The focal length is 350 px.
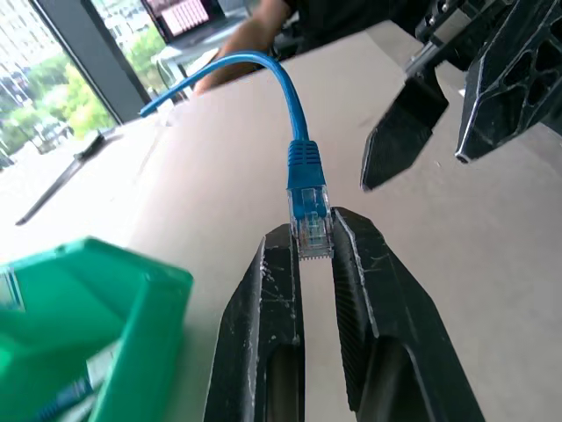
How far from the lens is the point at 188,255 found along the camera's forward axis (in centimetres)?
27.4

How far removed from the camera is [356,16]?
79.8 centimetres

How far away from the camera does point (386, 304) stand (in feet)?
0.202

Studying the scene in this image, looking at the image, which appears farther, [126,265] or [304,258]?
[126,265]

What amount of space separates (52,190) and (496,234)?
55.7 centimetres

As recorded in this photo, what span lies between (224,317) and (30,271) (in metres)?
0.194

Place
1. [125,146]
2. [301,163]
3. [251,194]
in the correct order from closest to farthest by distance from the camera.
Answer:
[301,163], [251,194], [125,146]

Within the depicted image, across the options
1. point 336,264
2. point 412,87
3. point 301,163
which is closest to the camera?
point 336,264

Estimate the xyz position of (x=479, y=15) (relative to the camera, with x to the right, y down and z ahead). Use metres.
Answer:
(0.080, -0.079, 0.138)

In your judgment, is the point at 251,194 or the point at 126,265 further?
the point at 251,194

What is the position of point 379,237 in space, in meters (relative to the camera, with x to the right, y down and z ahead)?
(0.023, 0.006, 0.080)

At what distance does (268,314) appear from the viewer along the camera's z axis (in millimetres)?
62

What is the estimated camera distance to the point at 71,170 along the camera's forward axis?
54.2 cm

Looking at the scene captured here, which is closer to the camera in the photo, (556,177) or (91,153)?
(556,177)

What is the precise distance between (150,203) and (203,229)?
0.334 ft

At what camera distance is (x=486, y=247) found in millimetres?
186

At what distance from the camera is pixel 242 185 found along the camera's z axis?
0.323m

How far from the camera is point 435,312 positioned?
0.062 meters

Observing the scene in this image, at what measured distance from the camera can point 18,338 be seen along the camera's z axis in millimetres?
228

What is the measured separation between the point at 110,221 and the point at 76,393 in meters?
0.205

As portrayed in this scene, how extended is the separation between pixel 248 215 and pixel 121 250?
109mm

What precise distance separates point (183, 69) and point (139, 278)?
1.120 m

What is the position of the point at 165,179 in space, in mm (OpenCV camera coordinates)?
(-131, -36, 393)
